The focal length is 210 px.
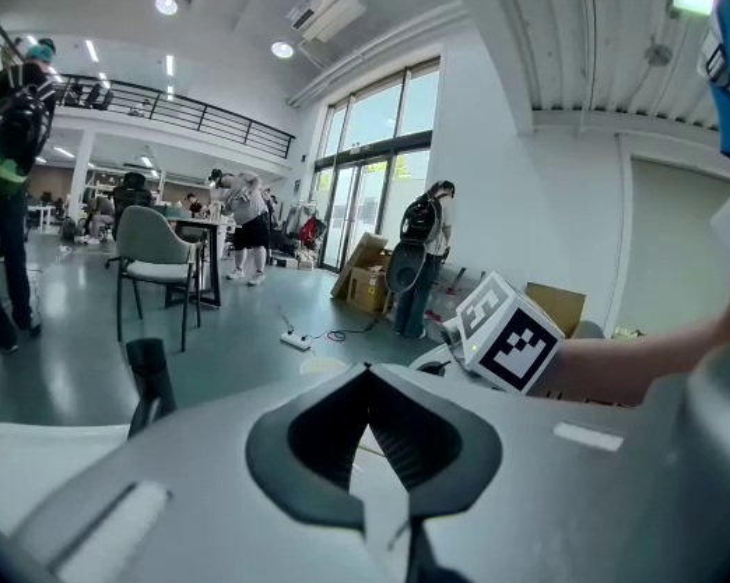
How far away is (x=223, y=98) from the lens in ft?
10.913

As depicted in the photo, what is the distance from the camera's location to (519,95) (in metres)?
1.138

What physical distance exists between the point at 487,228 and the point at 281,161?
556.0 centimetres

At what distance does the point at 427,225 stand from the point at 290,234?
156.03 inches

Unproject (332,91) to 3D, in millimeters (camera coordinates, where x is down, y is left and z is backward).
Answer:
(-4981, 841, -3860)

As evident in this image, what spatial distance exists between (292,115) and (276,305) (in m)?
5.973

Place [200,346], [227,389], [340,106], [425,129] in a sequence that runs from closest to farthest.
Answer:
[227,389] < [200,346] < [425,129] < [340,106]

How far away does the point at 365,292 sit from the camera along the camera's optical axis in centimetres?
248.9

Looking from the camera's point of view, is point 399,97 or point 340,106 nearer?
point 399,97

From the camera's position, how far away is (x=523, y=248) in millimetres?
1911

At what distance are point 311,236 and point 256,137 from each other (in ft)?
11.242

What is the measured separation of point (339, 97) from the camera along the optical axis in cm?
399.8

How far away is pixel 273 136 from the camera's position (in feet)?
15.222

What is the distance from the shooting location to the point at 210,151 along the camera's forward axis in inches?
147.09

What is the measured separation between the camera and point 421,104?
2.785 meters

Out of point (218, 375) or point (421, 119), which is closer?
point (218, 375)

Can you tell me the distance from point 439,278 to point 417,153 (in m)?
2.297

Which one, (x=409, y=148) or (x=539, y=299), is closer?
(x=539, y=299)

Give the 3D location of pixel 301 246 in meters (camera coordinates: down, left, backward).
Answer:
(-0.980, 1.426, -4.513)

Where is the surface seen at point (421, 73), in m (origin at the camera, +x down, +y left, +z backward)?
(-4.077, -1.106, -2.659)

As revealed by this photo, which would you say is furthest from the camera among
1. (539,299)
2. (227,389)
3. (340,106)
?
(340,106)

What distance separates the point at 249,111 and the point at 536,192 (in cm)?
651.6

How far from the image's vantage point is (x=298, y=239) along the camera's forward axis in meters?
4.540
